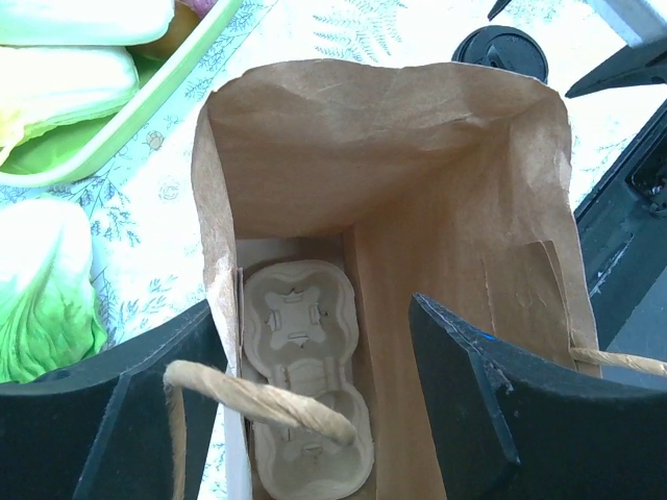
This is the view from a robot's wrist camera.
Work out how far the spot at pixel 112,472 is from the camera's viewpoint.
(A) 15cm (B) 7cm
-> B
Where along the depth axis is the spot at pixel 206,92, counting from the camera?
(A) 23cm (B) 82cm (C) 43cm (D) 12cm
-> C
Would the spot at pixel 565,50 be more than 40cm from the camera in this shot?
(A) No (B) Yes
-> B
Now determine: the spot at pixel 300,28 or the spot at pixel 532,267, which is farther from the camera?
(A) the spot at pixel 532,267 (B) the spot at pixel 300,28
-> B
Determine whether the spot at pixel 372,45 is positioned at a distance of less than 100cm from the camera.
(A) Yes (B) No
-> A
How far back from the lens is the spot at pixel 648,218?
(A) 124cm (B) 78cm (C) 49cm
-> C
